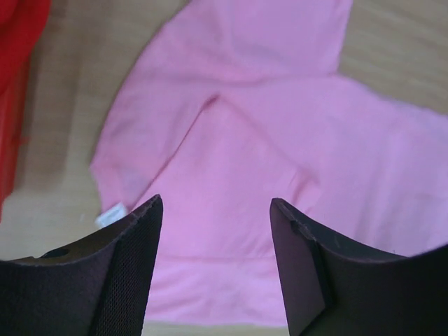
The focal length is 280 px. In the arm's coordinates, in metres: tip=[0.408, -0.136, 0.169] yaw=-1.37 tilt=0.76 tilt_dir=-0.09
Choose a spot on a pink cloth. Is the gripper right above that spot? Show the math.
Pink cloth: at (234, 115)
Where the gripper would land: (182, 164)
Gap right in the image ≈ 0.056 m
Gap up in the image ≈ 0.052 m
Image right, in the arm's axes = (cos(yaw), sin(yaw)) = (cos(-1.37), sin(-1.37)) = (0.199, -0.980)
Image up, in the arm's axes = (-sin(yaw), cos(yaw)) = (0.980, 0.199)
Move = gap right × image right + gap up × image up = 0.056 × (0.199, -0.980) + 0.052 × (0.980, 0.199) = (0.062, -0.045) m
Goal = tip + move = (0.408, -0.136) + (0.062, -0.045) = (0.470, -0.181) m
Length of the move = √(0.062² + (-0.045)²) = 0.077 m
Lined up (within 0.02 m)? 0.077 ≥ 0.02, so no
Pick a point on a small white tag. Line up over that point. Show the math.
Small white tag: at (117, 211)
Where the gripper would land: (182, 164)
Gap right in the image ≈ -0.070 m
Gap up in the image ≈ -0.046 m
Image right, in the arm's axes = (cos(yaw), sin(yaw)) = (cos(-1.37), sin(-1.37)) = (0.199, -0.980)
Image up, in the arm's axes = (-sin(yaw), cos(yaw)) = (0.980, 0.199)
Move = gap right × image right + gap up × image up = -0.070 × (0.199, -0.980) + (-0.046) × (0.980, 0.199) = (-0.059, 0.059) m
Goal = tip + move = (0.408, -0.136) + (-0.059, 0.059) = (0.349, -0.077) m
Length of the move = √((-0.059)² + 0.059²) = 0.083 m
Lined up before moving (within 0.02 m)? 0.083 ≥ 0.02, so no
